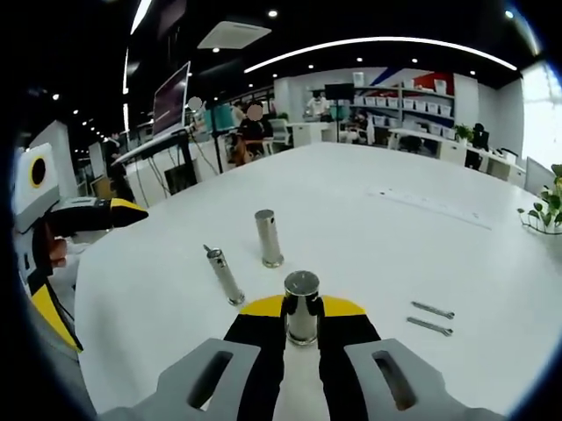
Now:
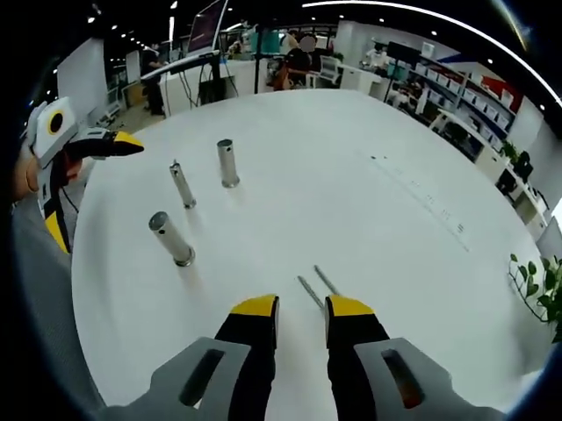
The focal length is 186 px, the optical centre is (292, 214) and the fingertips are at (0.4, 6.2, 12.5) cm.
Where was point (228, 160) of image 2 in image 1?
[271, 234]
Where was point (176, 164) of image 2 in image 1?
[216, 251]
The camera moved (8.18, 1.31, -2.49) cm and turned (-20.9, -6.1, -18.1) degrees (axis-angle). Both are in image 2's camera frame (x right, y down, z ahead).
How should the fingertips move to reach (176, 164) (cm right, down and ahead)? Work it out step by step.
Match in image 1: (216, 251)
Lens distortion: too large to triangulate
Depth by eye ≈ 17.1 cm
Right of the camera ≈ -12.8 cm
Down from the camera ≈ -5.5 cm
From the fingertips = (right, down, depth) − fingertips = (-12.8, -5.5, 17.1) − (0.4, 6.2, 12.5) = (-13.2, -11.7, 4.6) cm
Between the fingers? no
